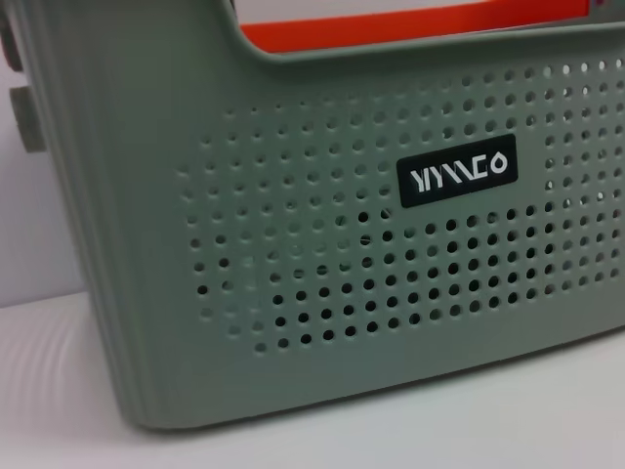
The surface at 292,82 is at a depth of 230 mm.
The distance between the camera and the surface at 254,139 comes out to 233 mm.
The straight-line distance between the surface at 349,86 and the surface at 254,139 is 43 mm.
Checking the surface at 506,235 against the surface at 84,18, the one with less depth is the surface at 84,18.
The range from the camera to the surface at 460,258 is 271 mm.
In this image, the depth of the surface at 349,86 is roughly 237 mm.
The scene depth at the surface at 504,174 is 268 mm.
